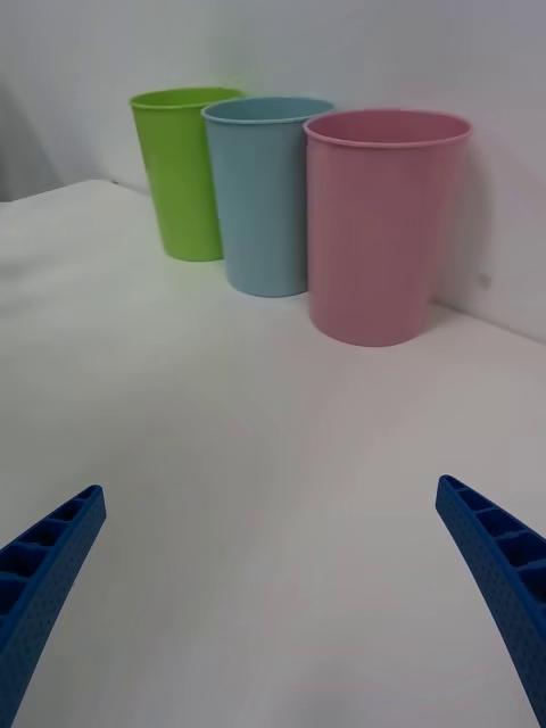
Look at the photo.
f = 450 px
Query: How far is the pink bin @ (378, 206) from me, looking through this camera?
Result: It's about 0.417 m away.
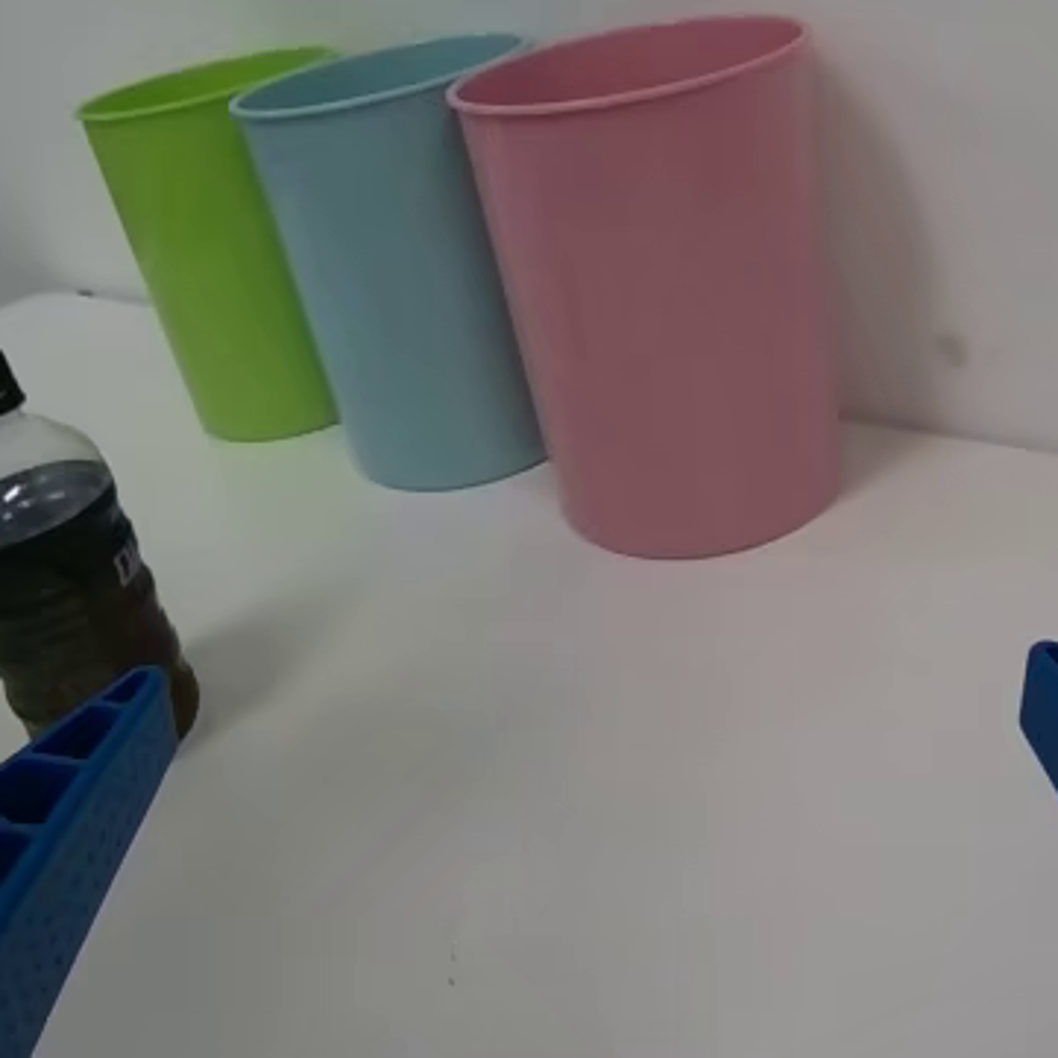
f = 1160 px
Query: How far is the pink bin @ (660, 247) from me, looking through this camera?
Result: It's about 0.474 m away.
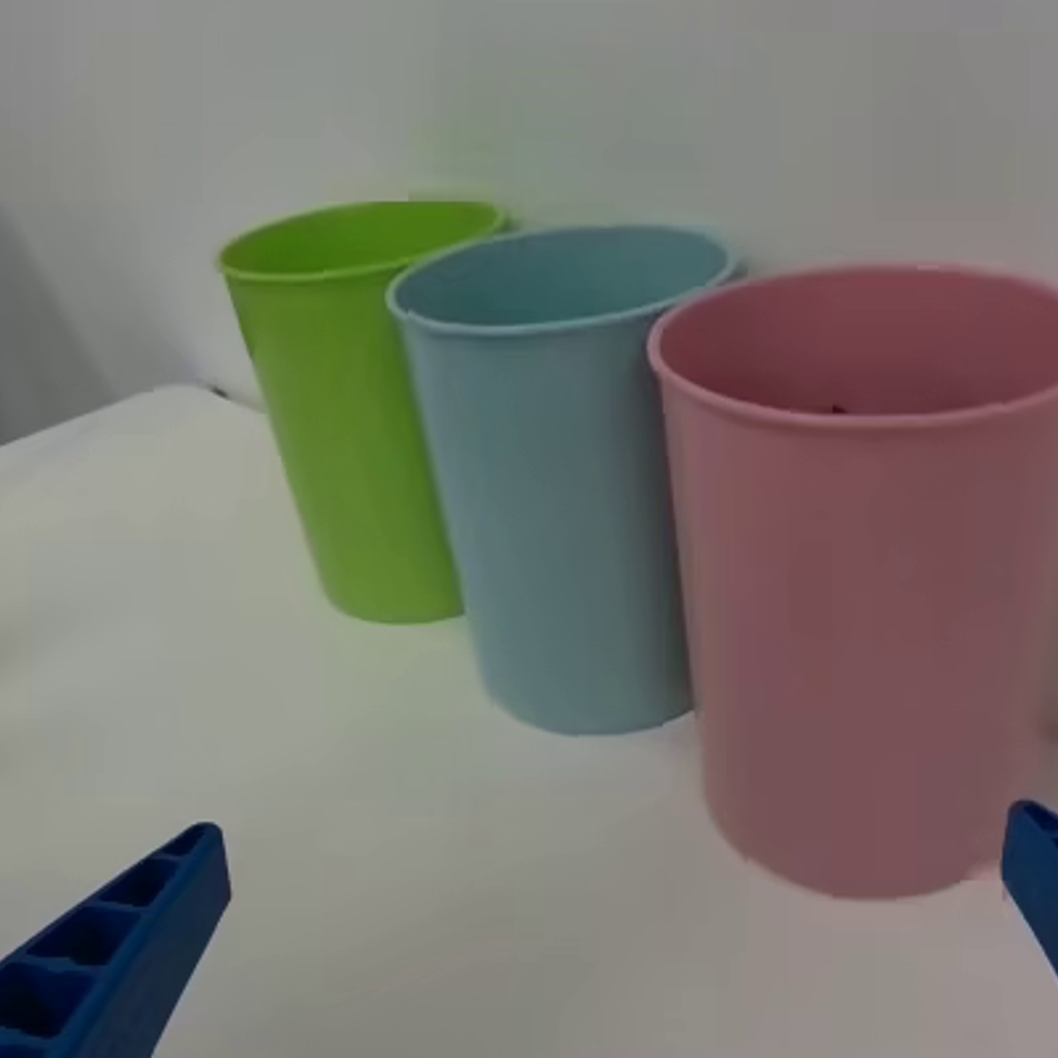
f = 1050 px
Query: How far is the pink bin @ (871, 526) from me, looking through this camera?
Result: It's about 0.339 m away.
